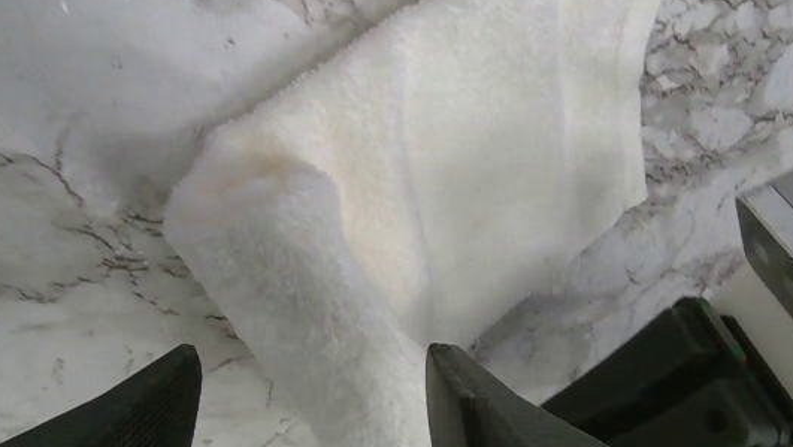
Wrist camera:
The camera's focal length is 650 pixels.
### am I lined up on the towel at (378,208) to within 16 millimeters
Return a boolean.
False

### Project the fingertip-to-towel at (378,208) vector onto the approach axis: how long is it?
About 82 millimeters.

